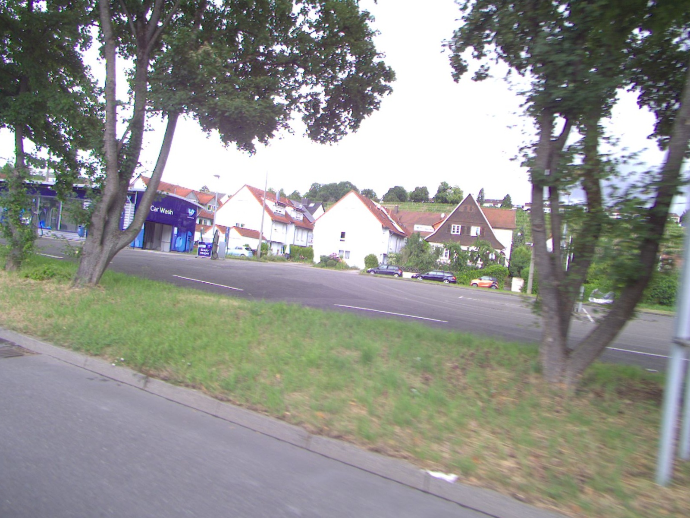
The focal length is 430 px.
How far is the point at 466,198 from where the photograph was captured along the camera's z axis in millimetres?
52081

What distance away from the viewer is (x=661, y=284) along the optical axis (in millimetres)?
4289

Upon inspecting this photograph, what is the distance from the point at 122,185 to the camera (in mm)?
8555

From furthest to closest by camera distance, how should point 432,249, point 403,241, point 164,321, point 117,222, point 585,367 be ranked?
point 403,241, point 432,249, point 117,222, point 164,321, point 585,367

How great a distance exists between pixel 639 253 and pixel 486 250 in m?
45.2

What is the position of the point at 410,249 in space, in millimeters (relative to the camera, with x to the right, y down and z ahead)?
(8176, -1079, 53133)

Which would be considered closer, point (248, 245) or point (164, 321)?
point (164, 321)

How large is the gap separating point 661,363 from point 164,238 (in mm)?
34574

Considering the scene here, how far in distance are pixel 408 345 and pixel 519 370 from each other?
1396mm

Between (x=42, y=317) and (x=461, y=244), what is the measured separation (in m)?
49.9

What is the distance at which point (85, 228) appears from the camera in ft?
25.7

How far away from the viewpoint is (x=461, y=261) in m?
47.0

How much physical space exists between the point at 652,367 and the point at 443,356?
12.7 feet

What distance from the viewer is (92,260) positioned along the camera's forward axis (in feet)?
26.3

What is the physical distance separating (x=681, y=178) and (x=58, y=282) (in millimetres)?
9968

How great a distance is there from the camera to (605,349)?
175 inches

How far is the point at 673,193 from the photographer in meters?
3.52

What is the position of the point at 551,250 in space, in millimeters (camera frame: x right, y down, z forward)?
(2285, -91, 4725)

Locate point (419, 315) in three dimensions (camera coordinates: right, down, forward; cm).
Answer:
(185, 134, 1051)

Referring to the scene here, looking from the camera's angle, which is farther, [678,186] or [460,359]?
[460,359]

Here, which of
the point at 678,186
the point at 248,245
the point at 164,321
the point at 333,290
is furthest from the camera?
the point at 248,245

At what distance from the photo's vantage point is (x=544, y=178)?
4.59 metres

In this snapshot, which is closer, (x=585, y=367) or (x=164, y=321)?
(x=585, y=367)
